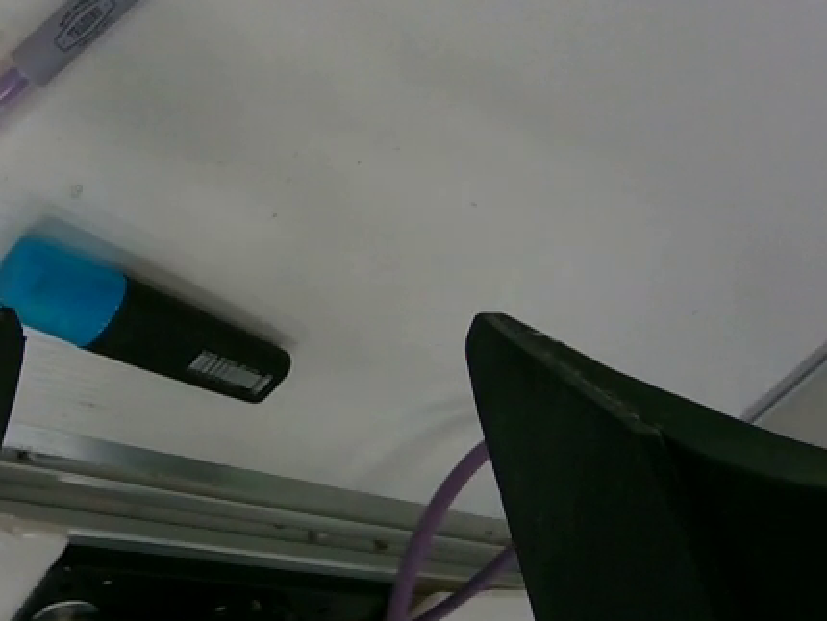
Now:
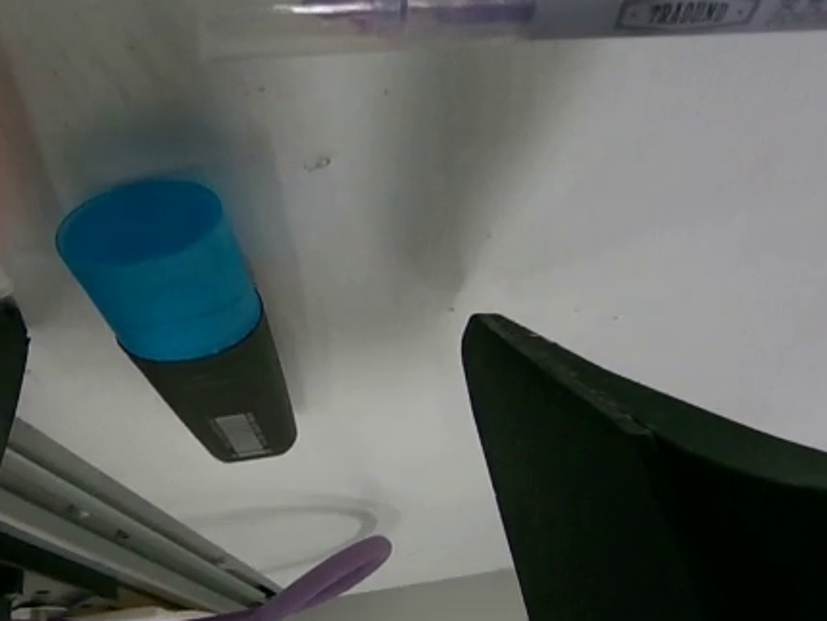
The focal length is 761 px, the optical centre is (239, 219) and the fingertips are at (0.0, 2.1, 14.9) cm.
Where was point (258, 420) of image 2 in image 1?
[222, 353]
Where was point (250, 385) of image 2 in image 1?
[174, 330]
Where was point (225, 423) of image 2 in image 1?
[202, 367]
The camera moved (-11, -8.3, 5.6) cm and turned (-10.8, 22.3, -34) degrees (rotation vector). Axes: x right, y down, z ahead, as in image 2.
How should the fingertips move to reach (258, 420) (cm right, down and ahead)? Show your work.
Match in image 1: (222, 353)
Lens distortion: small
Corrected for the turn = (222, 353) rotated by (10.8, -22.3, 34) degrees = (-111, 94)
Disparity in x = -111 - 258 = -369 px
Pixels from centre = -111 - 239 = -350 px
Depth = (focal length · move right - pixels from centre · move ahead) / disparity = (761 · (-11) - (-350) · 5.6) / (-369) = (-8371 - (-1960)) / (-369) = -6411 / (-369) = 17.4 cm
Right of the camera = (x - centre x) · depth / focal length = (258 - 239) · 17.4 / 761 = 0.4 cm
Down from the camera = (y - centre y) · depth / focal length = (420 - 219) · 17.4 / 761 = 4.6 cm
From the fingertips = (right, down, depth) - fingertips = (0.4, 4.6, 17.4) - (0.0, 2.1, 14.9) = (0.4, 2.5, 2.5) cm
Is that point where the fingertips would close? no
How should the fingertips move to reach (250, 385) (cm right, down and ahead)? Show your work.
Match in image 1: (174, 330)
Lens distortion: small
Corrected for the turn = (174, 330) rotated by (10.8, -22.3, 34) degrees = (-149, 41)
Disparity in x = -149 - 250 = -399 px
Pixels from centre = -149 - 239 = -388 px
Depth = (focal length · move right - pixels from centre · move ahead) / disparity = (761 · (-11) - (-388) · 5.6) / (-399) = (-8371 - (-2172.8)) / (-399) = -6198.2 / (-399) = 15.5 cm
Right of the camera = (x - centre x) · depth / focal length = (250 - 239) · 15.5 / 761 = 0.2 cm
Down from the camera = (y - centre y) · depth / focal length = (385 - 219) · 15.5 / 761 = 3.4 cm
From the fingertips = (right, down, depth) - fingertips = (0.2, 3.4, 15.5) - (0.0, 2.1, 14.9) = (0.2, 1.3, 0.6) cm
Is that point where the fingertips would close? maybe
